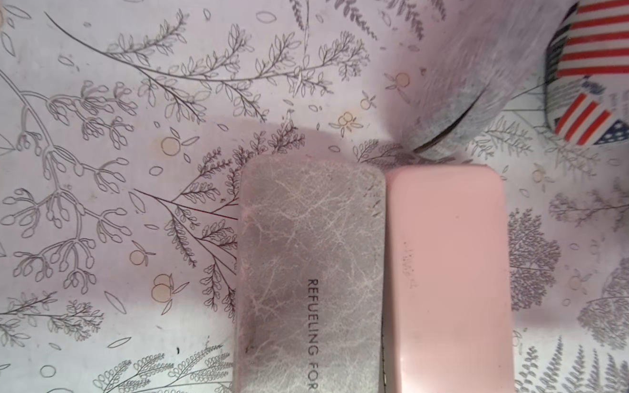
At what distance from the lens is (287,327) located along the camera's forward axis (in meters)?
0.135

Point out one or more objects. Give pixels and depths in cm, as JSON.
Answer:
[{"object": "pink case", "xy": [447, 278], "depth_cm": 15.7}, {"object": "grey marbled case", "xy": [308, 301], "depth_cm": 13.8}]

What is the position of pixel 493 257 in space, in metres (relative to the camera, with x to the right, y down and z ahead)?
(0.091, 0.030, 0.164)

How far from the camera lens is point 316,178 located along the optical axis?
0.142 meters

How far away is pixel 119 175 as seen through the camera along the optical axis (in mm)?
156

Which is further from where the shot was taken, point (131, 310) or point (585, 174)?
point (585, 174)

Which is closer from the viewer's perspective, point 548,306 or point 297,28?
point 297,28

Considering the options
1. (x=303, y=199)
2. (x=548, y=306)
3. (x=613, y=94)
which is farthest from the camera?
(x=548, y=306)

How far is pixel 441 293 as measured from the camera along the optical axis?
0.156 meters

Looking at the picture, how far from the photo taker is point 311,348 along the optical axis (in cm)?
13.7

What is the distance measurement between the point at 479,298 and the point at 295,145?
0.121 meters

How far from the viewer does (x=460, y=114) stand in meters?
0.141

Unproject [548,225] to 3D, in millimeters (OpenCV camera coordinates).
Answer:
(152, 18, 211)

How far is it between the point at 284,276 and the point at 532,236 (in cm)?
17.0

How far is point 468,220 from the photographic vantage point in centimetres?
16.2

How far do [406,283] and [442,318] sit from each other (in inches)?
1.02

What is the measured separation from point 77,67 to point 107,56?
0.014 meters

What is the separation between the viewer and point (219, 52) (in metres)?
0.171
